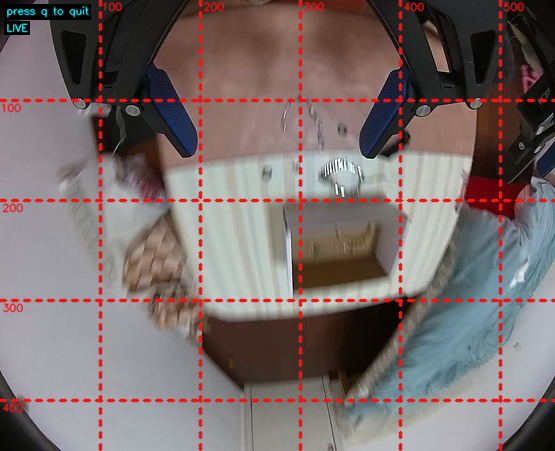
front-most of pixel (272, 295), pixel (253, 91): pixel (253, 91)
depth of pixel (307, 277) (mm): 351
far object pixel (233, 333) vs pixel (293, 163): pixel (233, 333)
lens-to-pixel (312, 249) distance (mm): 363
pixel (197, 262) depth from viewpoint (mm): 364
